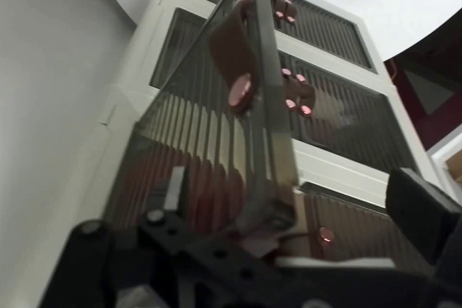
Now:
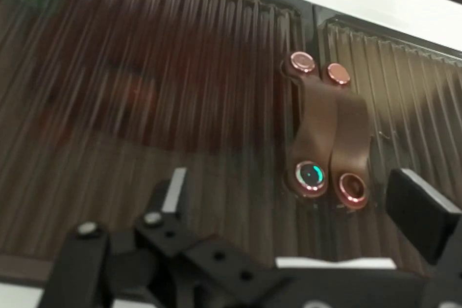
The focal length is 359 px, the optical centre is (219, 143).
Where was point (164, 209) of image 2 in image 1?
on the gripper
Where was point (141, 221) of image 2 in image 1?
on the gripper
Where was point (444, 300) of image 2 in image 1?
on the gripper
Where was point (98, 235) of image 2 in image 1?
on the gripper
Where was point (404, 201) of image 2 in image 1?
on the gripper
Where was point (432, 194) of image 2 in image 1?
on the gripper
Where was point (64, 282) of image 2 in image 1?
on the gripper
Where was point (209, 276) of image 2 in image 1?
on the gripper
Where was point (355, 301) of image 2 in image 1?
on the gripper
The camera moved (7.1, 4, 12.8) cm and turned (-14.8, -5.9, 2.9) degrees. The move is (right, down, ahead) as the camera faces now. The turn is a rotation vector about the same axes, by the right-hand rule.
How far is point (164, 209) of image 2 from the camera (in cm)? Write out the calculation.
Match in image 1: it moves with the camera, so can't triangulate
Depth ≈ 12.3 cm
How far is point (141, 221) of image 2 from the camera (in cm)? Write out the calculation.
Match in image 1: it moves with the camera, so can't triangulate
Depth ≈ 11.4 cm
